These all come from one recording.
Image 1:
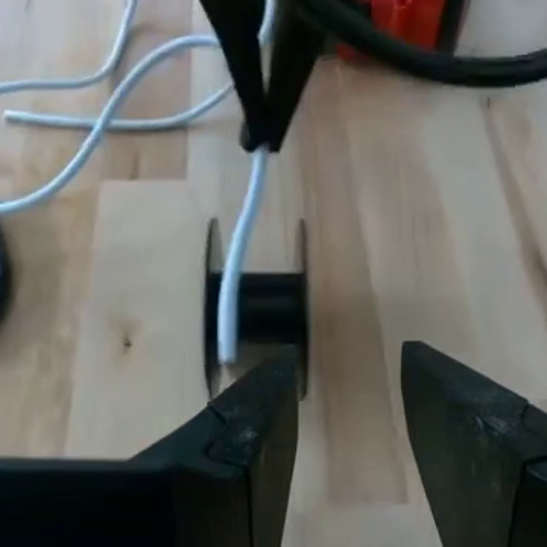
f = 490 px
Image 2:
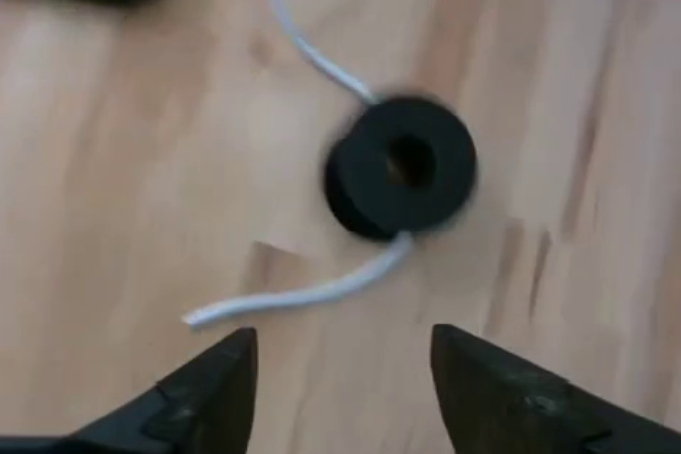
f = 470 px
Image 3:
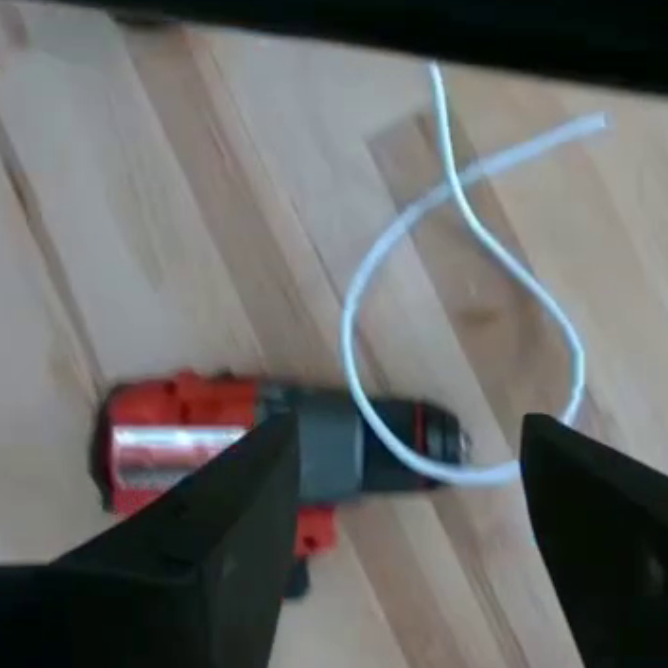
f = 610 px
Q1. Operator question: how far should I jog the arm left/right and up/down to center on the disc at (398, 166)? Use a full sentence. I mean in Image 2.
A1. The alignment correction needed for the disc at (398, 166) in the gripper's own frame is 3.7 cm right and 2.3 cm up.

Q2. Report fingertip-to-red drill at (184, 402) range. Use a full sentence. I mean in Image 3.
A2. The distance separating the red drill at (184, 402) from the fingertips is 15.9 cm.

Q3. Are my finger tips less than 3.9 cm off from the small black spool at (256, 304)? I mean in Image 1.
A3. no

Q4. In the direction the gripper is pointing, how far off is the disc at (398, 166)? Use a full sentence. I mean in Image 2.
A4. Along the tool axis, the disc at (398, 166) sits beyond the tool tip by 12.4 cm.

